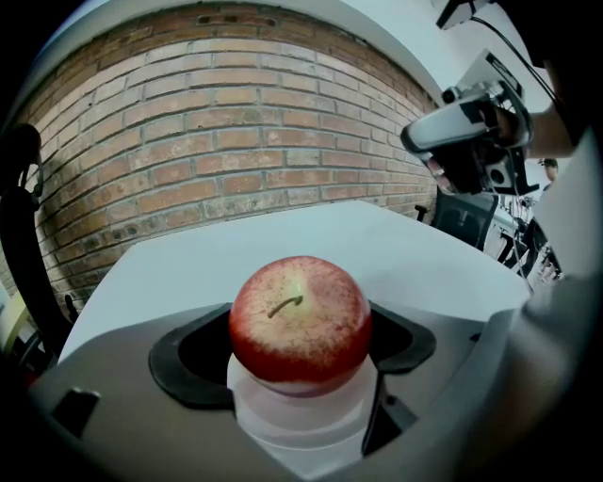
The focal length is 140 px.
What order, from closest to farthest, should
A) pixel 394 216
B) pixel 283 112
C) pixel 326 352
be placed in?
pixel 326 352
pixel 283 112
pixel 394 216

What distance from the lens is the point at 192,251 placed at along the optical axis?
9.62 inches

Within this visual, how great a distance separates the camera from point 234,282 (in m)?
0.183

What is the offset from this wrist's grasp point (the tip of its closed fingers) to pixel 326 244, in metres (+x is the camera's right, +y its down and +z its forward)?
(0.040, -0.044, 0.155)

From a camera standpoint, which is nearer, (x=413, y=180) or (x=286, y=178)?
(x=286, y=178)

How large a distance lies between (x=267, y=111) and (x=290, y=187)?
0.224m

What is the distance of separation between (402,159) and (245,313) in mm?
890

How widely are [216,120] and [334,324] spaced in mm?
440

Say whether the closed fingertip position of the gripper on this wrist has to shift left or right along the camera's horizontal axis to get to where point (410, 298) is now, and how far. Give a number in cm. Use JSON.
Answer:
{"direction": "right", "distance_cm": 13.1}

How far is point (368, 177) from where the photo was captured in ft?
1.738

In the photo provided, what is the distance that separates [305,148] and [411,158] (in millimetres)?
681

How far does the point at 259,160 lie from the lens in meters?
0.344

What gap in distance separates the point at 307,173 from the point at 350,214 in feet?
0.597

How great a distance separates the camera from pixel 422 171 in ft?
2.392

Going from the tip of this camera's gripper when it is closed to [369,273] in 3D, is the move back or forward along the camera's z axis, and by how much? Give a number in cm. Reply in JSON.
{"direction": "forward", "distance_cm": 8.3}

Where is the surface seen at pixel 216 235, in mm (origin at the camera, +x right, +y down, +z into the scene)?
(-196, -8, 300)

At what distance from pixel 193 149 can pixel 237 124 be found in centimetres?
12.4

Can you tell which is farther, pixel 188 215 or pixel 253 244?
pixel 188 215

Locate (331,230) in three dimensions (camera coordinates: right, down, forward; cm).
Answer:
(6.8, -2.1, 31.5)

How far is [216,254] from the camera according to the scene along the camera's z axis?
23.9 cm

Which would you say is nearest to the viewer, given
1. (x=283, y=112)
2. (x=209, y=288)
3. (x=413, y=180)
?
(x=209, y=288)

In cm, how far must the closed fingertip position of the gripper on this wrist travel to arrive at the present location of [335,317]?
4.2

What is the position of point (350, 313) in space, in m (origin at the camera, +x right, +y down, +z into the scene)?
(0.028, 0.043, 0.073)

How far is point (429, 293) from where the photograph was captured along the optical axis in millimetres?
149

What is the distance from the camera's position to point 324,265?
9.5cm

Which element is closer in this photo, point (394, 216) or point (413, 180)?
point (394, 216)

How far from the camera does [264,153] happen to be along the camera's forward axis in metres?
0.341
